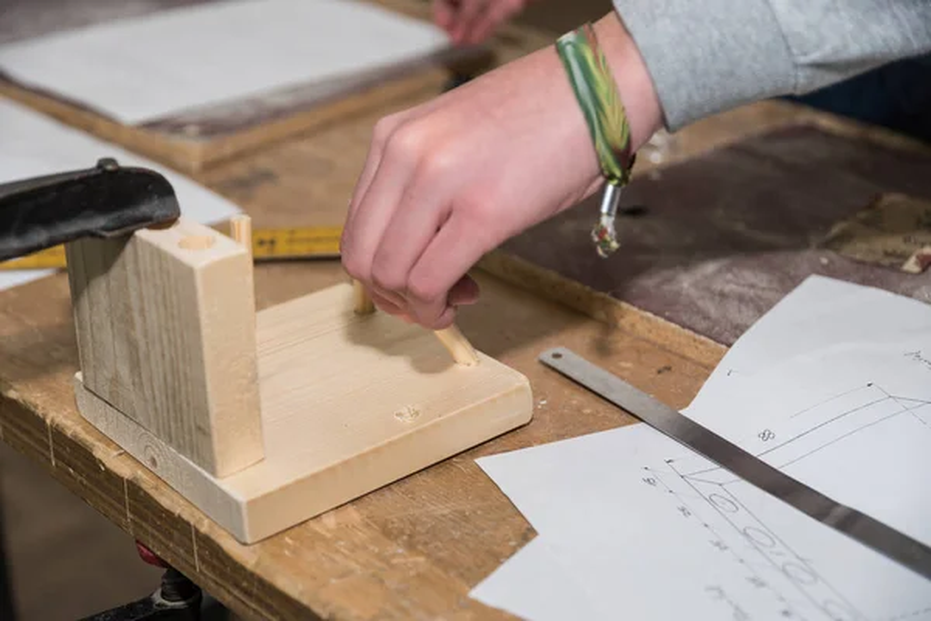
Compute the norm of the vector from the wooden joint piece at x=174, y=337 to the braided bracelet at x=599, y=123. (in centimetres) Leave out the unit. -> 18.1
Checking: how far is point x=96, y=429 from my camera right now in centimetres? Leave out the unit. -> 68.7
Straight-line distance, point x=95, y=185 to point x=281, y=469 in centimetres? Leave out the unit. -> 11.9
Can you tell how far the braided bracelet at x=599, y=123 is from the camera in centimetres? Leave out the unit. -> 67.2
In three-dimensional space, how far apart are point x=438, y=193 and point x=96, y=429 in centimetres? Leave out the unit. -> 16.4
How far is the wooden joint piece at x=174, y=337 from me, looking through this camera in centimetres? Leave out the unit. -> 61.6
